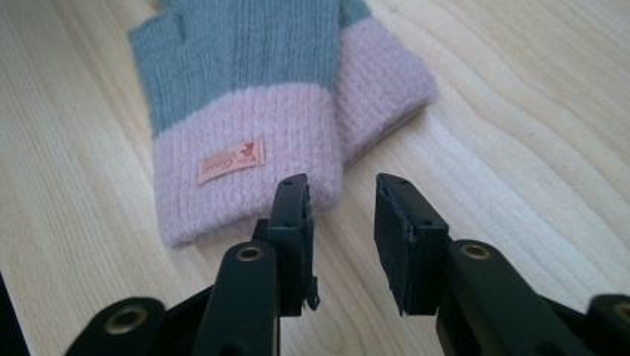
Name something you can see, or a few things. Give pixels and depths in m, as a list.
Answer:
- small orange label [232,162]: 0.134 m

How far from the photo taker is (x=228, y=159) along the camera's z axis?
0.13 metres

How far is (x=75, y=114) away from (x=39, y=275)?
0.08 metres

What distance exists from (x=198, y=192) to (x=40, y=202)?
93 millimetres

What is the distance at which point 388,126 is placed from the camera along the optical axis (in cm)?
14.3

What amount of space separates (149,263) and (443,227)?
13.3 centimetres

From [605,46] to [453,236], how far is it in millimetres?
117

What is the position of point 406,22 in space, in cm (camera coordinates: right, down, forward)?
(4.7, -8.0, 16.5)

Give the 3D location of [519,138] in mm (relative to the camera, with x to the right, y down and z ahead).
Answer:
(92, -18, 144)

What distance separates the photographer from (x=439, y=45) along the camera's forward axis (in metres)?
0.16

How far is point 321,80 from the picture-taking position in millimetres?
144

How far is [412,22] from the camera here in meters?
0.16

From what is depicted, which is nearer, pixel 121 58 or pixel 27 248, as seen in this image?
pixel 27 248

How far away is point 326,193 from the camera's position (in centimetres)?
12.2

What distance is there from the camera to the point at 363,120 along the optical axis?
0.14 m

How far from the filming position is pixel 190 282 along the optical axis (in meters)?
0.14

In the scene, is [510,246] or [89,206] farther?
[89,206]

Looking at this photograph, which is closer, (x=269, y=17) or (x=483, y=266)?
(x=483, y=266)
